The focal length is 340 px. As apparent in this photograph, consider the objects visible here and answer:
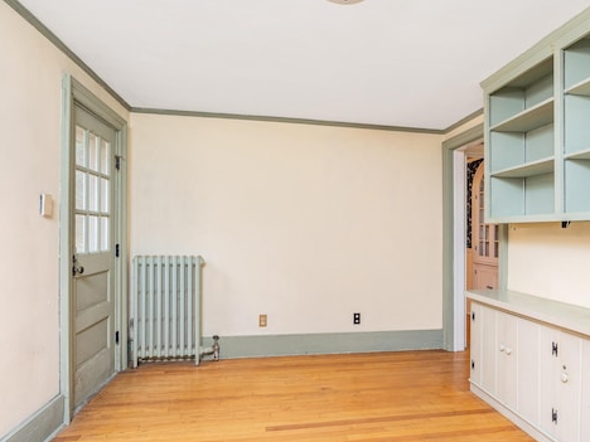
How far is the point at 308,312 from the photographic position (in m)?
3.29

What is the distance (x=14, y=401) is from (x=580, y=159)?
3.22 meters

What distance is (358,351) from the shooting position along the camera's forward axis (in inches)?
131

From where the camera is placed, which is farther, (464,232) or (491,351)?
(464,232)

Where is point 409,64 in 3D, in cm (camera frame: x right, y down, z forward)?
(74, -101, 223)

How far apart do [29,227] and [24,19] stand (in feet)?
3.48

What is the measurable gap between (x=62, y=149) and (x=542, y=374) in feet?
10.2

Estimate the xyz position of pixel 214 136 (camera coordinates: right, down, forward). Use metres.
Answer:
(-0.75, -0.79, 3.23)

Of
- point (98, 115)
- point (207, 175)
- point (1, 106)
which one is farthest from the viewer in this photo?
point (207, 175)

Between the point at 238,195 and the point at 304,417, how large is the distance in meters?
1.97

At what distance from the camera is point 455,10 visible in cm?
170

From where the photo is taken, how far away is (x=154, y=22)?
1842mm

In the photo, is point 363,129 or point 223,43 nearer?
point 223,43

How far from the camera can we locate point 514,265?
101 inches

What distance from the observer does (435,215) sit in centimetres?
352

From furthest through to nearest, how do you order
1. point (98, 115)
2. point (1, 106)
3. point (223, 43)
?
point (98, 115) > point (223, 43) > point (1, 106)

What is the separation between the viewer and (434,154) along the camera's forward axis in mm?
3556

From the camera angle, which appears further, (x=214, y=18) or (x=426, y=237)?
(x=426, y=237)

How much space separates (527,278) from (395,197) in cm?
141

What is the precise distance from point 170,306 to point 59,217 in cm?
127

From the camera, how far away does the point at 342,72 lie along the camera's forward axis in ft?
7.73

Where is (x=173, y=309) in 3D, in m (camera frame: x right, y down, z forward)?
(-1.08, 0.79, 2.98)

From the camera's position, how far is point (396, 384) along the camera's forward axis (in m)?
2.61
